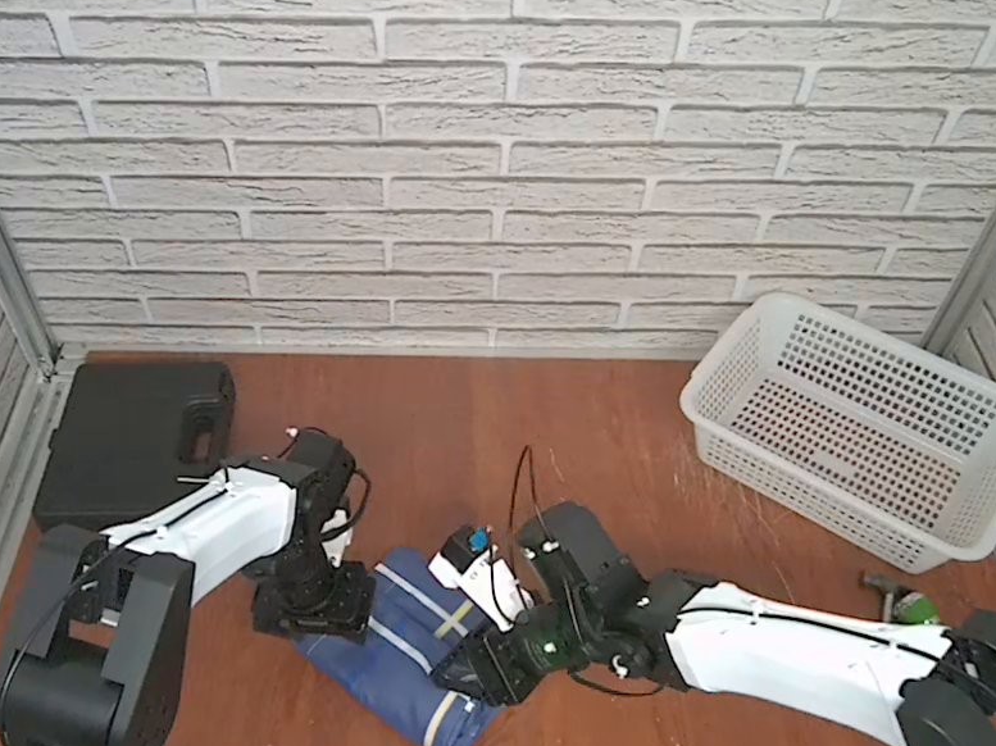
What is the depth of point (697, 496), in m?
1.09
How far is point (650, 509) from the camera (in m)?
1.08
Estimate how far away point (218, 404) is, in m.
1.10
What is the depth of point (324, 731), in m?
0.91
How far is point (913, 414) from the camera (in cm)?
112.4
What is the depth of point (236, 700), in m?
0.93
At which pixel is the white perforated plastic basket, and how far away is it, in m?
(906, 456), 1.120 m
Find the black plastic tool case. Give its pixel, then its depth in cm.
(126, 430), 107.1 cm
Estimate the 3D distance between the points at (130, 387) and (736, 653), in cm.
79.4
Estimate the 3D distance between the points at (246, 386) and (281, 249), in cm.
18.2
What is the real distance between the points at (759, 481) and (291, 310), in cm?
62.3
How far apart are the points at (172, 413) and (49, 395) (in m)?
0.25
